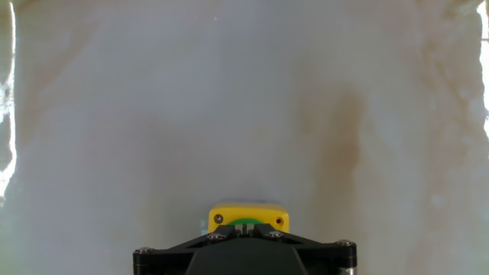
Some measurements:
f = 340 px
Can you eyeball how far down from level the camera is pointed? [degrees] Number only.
87
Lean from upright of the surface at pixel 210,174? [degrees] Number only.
90
